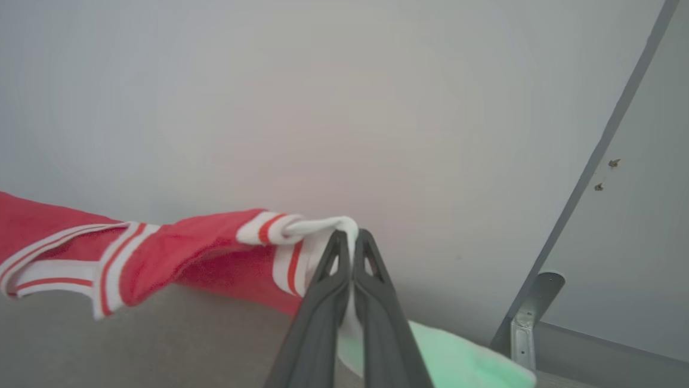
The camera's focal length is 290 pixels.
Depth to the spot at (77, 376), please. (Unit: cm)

33.0

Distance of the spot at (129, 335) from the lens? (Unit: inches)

14.5

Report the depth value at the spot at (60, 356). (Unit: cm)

35.1

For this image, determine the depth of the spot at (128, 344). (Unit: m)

0.359

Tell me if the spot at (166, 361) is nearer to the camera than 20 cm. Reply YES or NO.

NO.

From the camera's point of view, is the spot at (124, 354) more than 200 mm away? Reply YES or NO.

YES.

